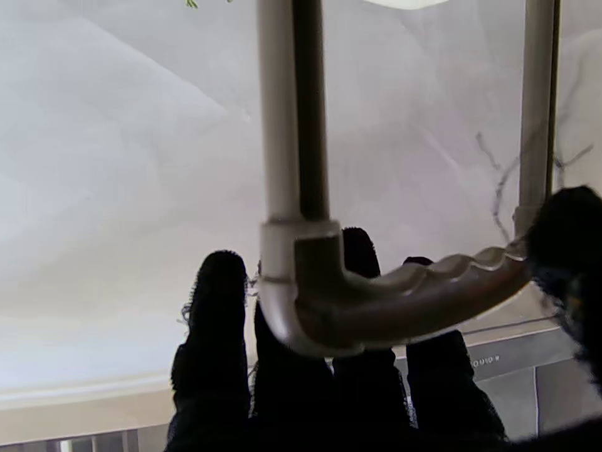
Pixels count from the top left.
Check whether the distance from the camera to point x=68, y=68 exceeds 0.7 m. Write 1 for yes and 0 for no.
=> 0
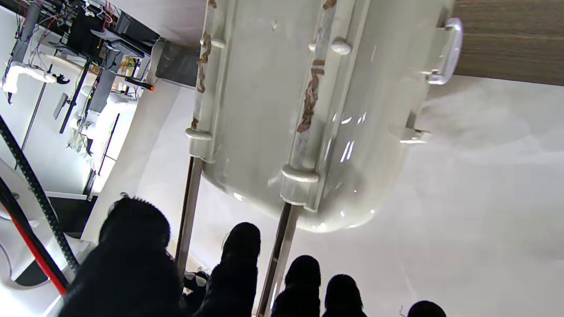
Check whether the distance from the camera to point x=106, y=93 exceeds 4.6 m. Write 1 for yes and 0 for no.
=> 0
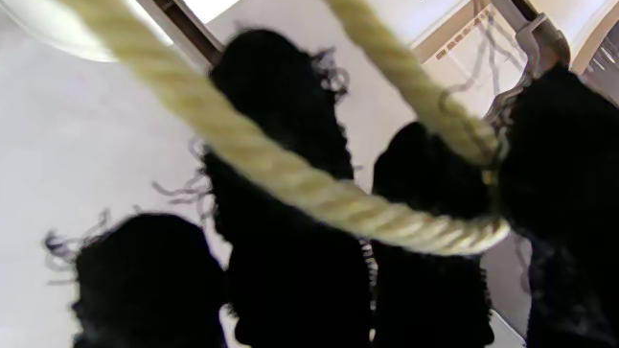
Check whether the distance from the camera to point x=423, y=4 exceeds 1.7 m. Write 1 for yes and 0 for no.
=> 0
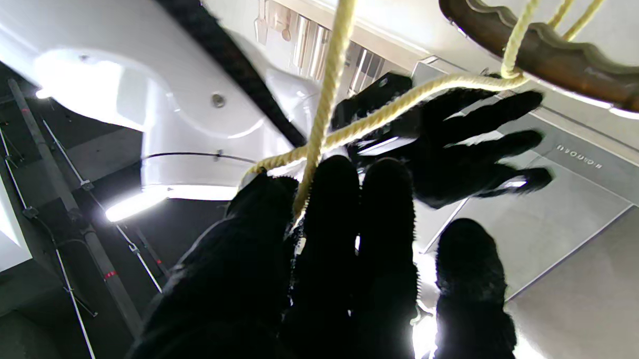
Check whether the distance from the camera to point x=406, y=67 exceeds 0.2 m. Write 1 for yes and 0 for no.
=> 1
